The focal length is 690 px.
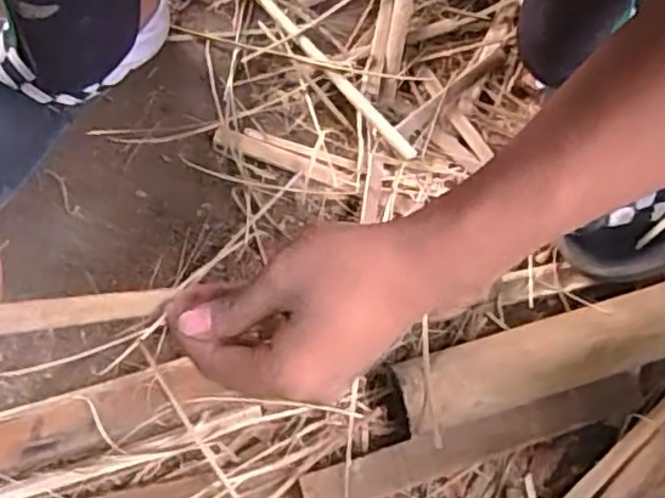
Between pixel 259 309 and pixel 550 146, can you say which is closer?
pixel 550 146

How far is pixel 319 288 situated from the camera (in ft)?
1.034

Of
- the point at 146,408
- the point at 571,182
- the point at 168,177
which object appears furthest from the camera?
the point at 168,177

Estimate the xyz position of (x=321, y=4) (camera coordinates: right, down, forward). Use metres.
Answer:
(-0.010, -0.224, 0.609)

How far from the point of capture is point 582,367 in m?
0.472

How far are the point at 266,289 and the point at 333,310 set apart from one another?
0.121ft

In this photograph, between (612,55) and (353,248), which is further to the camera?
(353,248)

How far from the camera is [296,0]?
60.2 centimetres

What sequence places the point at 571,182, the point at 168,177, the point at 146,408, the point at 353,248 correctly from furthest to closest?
the point at 168,177 → the point at 146,408 → the point at 353,248 → the point at 571,182

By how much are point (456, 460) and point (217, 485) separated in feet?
0.531

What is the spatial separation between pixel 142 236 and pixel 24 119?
12.4cm

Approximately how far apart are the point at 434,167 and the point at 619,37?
279 mm

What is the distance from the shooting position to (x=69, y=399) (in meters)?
0.495

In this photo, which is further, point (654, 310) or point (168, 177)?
point (168, 177)

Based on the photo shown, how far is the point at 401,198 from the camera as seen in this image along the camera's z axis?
0.543 metres

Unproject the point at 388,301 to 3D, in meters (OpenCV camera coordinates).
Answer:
(0.025, 0.023, 0.313)

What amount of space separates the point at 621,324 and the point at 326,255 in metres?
0.260

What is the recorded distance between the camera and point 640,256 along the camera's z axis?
507 mm

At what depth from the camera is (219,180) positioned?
21.60 inches

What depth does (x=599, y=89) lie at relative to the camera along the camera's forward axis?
0.909 ft

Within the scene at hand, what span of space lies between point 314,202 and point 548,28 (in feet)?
0.738

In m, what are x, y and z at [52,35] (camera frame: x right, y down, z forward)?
(-0.152, -0.116, 0.363)

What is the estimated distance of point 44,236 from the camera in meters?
0.535
